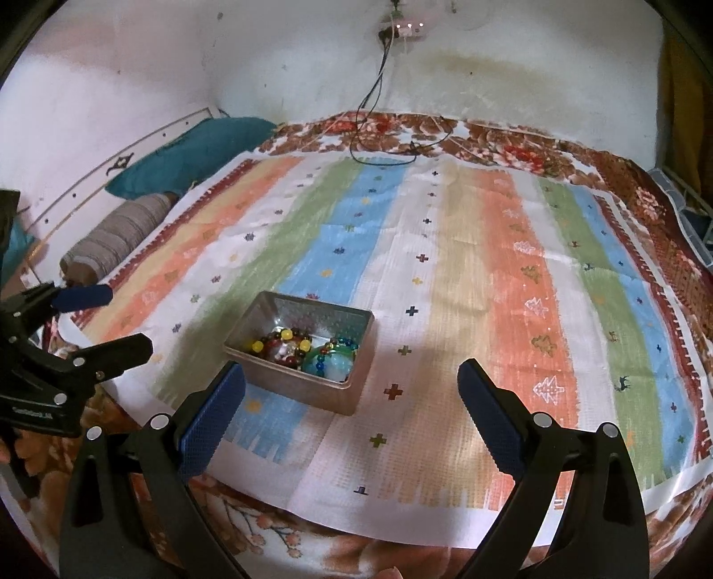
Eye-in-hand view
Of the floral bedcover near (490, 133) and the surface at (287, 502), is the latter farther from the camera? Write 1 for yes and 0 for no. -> 0
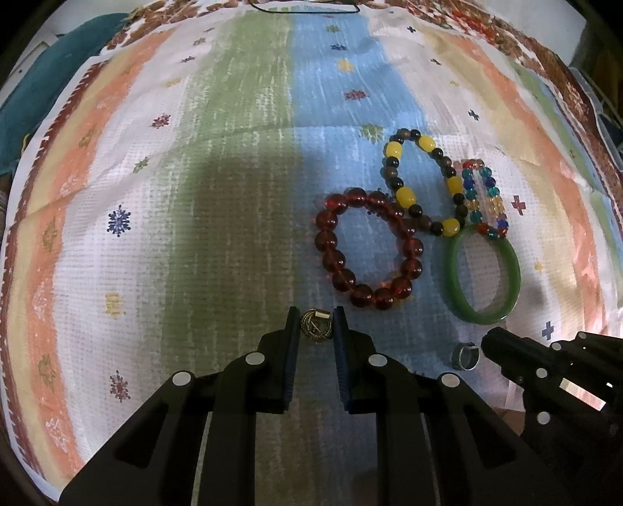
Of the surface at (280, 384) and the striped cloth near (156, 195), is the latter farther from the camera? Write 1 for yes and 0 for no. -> 1
